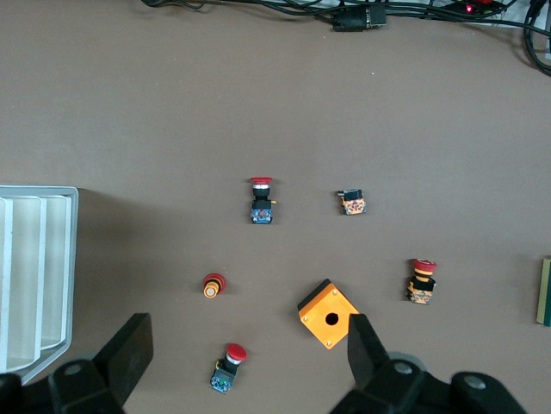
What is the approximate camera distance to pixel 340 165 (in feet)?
1.92

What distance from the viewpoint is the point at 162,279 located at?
58.7 centimetres

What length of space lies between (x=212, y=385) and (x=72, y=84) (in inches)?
22.28

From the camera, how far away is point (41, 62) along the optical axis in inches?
21.78

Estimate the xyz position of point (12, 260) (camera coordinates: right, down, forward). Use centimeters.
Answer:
(-36.6, 6.9, 45.6)

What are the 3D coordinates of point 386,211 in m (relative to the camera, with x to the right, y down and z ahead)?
(0.195, 0.001, 0.595)

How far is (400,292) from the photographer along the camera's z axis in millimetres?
607

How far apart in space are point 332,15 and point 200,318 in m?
0.57

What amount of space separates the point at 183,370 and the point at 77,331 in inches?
7.90

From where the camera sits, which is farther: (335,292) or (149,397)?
(149,397)

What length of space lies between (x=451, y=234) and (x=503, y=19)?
38.4 centimetres

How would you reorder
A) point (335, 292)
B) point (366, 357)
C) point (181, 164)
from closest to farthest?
point (366, 357) < point (335, 292) < point (181, 164)

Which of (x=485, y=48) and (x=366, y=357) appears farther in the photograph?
(x=485, y=48)

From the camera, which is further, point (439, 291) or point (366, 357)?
point (439, 291)

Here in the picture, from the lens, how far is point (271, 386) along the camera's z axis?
608mm

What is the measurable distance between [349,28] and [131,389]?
1.989 ft

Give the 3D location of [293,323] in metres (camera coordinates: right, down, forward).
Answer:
(0.027, 0.202, 0.602)

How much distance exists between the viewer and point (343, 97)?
22.76 inches

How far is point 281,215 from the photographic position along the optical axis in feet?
1.93

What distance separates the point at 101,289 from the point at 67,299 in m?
0.05

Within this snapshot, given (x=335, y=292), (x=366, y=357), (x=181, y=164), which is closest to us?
(x=366, y=357)

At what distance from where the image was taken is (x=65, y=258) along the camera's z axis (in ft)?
1.82

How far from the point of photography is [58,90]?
1.829 ft
